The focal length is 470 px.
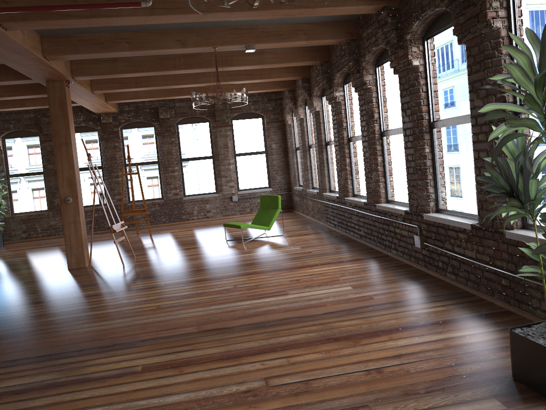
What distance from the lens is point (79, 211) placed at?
777cm

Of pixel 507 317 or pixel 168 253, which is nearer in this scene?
pixel 507 317

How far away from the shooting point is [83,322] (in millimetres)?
4880

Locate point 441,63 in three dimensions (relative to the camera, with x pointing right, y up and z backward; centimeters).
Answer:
(183, 130, -514)

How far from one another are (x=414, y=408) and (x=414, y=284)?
8.22 ft

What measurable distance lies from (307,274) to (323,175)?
415 cm

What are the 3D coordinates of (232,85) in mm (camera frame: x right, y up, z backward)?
(-550, 1320, -6372)

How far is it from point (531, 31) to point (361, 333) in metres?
2.52

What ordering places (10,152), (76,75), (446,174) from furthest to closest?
(10,152) → (76,75) → (446,174)

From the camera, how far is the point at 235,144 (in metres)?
13.2

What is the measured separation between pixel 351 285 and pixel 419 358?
6.46 feet

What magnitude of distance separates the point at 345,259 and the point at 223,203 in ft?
22.3

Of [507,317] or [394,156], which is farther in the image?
[394,156]

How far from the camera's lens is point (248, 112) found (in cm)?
1314

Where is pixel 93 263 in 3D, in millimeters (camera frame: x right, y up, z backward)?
(-3071, -1382, -8085)

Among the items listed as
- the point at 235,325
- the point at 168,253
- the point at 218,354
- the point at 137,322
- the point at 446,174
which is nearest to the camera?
the point at 218,354

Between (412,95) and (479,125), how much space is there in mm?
1347

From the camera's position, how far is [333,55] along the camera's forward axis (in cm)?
807

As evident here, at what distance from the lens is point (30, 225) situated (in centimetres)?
1219

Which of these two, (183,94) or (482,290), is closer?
(482,290)

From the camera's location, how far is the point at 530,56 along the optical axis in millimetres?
2441

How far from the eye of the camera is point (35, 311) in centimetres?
546

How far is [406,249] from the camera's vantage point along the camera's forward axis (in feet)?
19.9
